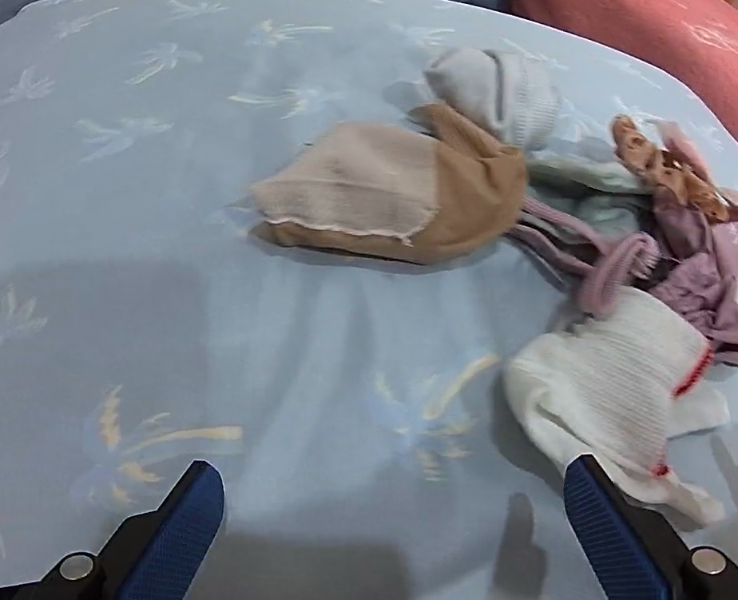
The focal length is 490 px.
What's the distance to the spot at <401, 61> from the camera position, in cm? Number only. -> 27.3
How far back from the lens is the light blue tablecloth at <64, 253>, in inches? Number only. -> 6.4
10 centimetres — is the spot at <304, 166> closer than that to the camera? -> Nope.
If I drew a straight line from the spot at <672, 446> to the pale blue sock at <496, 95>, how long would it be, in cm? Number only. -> 16.9
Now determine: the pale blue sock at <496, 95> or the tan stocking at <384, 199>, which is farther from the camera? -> pale blue sock
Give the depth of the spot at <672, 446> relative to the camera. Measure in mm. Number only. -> 157
